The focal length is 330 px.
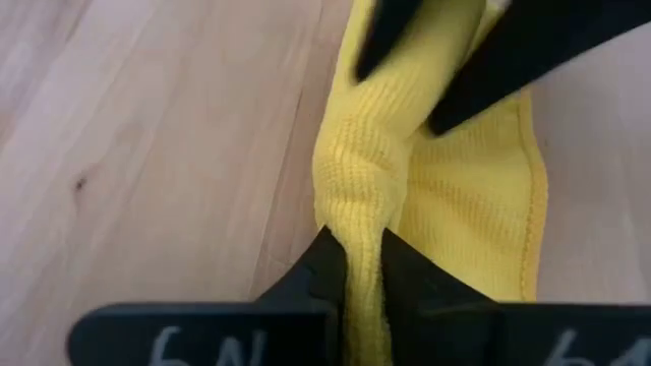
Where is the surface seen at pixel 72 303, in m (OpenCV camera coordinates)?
(-0.073, 0.035, 0.094)

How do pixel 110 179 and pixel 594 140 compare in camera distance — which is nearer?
pixel 110 179

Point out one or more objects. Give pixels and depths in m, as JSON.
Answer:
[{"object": "yellow towel", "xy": [358, 208], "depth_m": 0.087}]

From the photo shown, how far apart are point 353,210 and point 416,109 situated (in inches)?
1.38

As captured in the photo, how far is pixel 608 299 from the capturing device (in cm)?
11.3

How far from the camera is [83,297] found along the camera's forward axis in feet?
0.312

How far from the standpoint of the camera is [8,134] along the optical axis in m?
0.108

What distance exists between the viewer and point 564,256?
0.380 feet

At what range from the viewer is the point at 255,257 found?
10.4cm

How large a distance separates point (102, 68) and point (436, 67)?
0.117m

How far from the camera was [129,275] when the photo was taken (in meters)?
0.098

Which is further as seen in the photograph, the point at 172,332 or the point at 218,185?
the point at 218,185

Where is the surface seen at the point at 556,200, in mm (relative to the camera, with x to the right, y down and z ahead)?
(87, 7, 123)

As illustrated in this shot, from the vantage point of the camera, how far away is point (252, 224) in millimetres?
108

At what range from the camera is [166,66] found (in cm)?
12.3

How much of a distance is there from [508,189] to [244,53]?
0.110 metres

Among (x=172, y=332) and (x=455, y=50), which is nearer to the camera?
(x=172, y=332)

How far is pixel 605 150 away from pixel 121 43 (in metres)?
0.196
